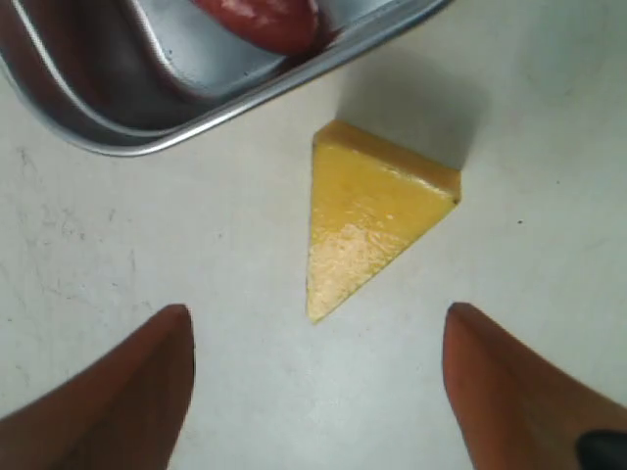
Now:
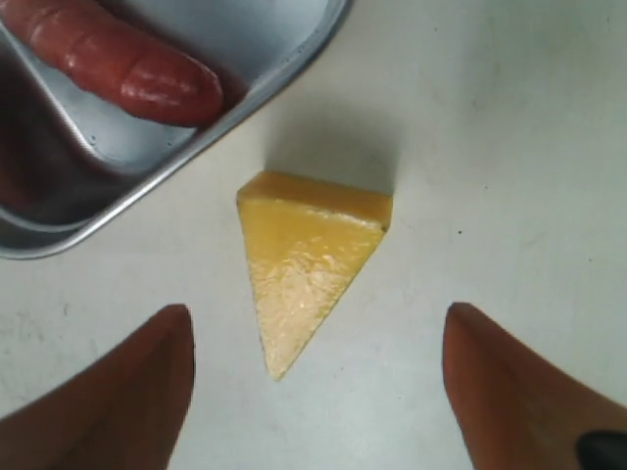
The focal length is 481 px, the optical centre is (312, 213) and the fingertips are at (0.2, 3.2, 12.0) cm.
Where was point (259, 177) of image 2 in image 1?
[332, 125]
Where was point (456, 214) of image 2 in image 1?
[520, 203]
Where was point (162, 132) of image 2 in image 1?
[242, 60]
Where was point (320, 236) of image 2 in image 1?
[389, 195]
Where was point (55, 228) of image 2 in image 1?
[129, 131]
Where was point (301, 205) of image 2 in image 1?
[376, 160]
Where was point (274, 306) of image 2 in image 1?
[327, 254]
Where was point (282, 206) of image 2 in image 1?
[358, 157]
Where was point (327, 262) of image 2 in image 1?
[389, 222]
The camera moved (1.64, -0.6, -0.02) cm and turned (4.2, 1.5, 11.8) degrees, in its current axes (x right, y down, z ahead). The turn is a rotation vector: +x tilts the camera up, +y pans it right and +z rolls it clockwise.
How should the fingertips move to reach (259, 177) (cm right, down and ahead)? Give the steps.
In image 1: (332, 125)
Lens distortion: small
With the camera's turn undone = (332, 125) rotated by (-4.2, -1.5, -11.8) degrees = (305, 160)
Shift in x = 305 - 259 = 46 px
Pixels from centre = 305 - 312 = -7 px
Depth = (focal length × move right - pixels from centre × move ahead) / shift = (481 × 1.64 - (-7) × (-0.02)) / 46 = (788.84 - 0.14) / 46 = 788.7 / 46 = 17.1 cm
Right of the camera = (x - centre x) × depth / focal length = (259 - 312) × 17.1 / 481 = -1.9 cm
Down from the camera = (y - centre y) × depth / focal length = (177 - 213) × 17.1 / 481 = -1.3 cm
From the fingertips = (right, down, depth) - fingertips = (-1.9, -1.3, 17.1) - (0.2, 3.2, 12.0) = (-2.1, -4.5, 5.1) cm
Between the fingers? no
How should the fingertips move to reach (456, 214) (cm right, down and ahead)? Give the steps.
In image 1: (520, 203)
Lens distortion: small
With the camera's turn undone = (520, 203) rotated by (-4.2, -1.5, -11.8) degrees = (502, 197)
Shift in x = 502 - 456 = 46 px
Pixels from centre = 502 - 312 = 190 px
Depth = (focal length × move right - pixels from centre × move ahead) / shift = (481 × 1.64 - 190 × (-0.02)) / 46 = (788.84 - (-3.8)) / 46 = 792.64 / 46 = 17.2 cm
Right of the camera = (x - centre x) × depth / focal length = (456 - 312) × 17.2 / 481 = 5.1 cm
Down from the camera = (y - centre y) × depth / focal length = (214 - 213) × 17.2 / 481 = 0.0 cm
From the fingertips = (right, down, depth) - fingertips = (5.1, 0.0, 17.2) - (0.2, 3.2, 12.0) = (4.9, -3.2, 5.2) cm
Between the fingers? no
